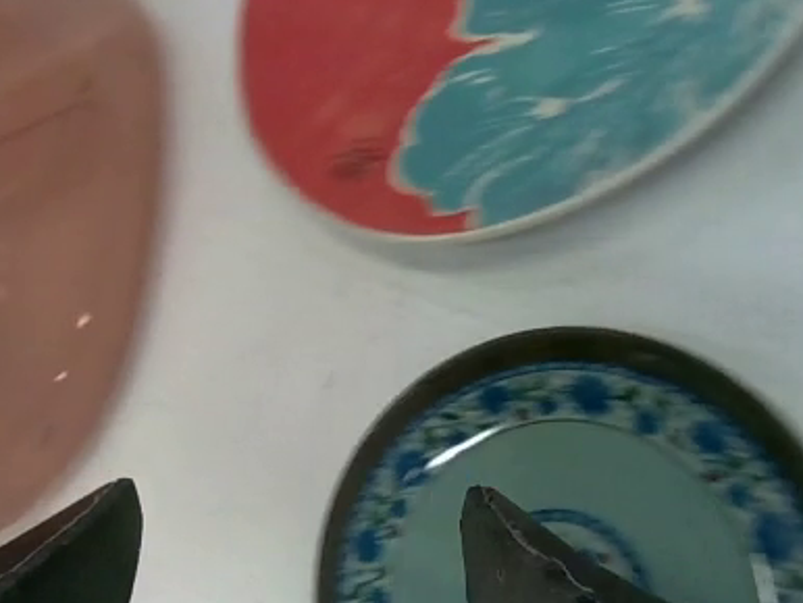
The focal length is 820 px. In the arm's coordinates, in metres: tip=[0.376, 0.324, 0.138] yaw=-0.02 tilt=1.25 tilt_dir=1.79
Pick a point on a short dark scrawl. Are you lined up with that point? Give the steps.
Short dark scrawl: at (344, 161)
Where the gripper would land if it went straight down: (540, 563)
Offset right in the picture ≈ -0.051 m
Offset up in the picture ≈ 0.140 m
Picture right, in the arm's axes = (cos(yaw), sin(yaw)) = (cos(-0.02), sin(-0.02)) = (1.000, -0.020)
Picture up, in the arm's axes = (-sin(yaw), cos(yaw)) = (0.020, 1.000)
Move = offset right × picture right + offset up × picture up = -0.051 × (1.000, -0.020) + 0.140 × (0.020, 1.000) = (-0.048, 0.141) m
New position = tip + move = (0.376, 0.324) + (-0.048, 0.141) = (0.328, 0.465) m
Distance to move = √((-0.048)² + 0.141²) = 0.149 m
Lined up (within 0.02 m)? 0.149 ≥ 0.02, so no
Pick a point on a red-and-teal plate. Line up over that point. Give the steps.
Red-and-teal plate: at (541, 50)
Where the gripper would land if it went straight down: (540, 563)
Offset right in the picture ≈ 0.021 m
Offset up in the picture ≈ 0.156 m
Picture right, in the arm's axes = (cos(yaw), sin(yaw)) = (cos(-0.02), sin(-0.02)) = (1.000, -0.020)
Picture up, in the arm's axes = (-sin(yaw), cos(yaw)) = (0.020, 1.000)
Move = offset right × picture right + offset up × picture up = 0.021 × (1.000, -0.020) + 0.156 × (0.020, 1.000) = (0.024, 0.156) m
New position = tip + move = (0.376, 0.324) + (0.024, 0.156) = (0.400, 0.480) m
Distance to move = √(0.024² + 0.156²) = 0.158 m
Lined up before moving (within 0.02 m)? 0.158 ≥ 0.02, so no
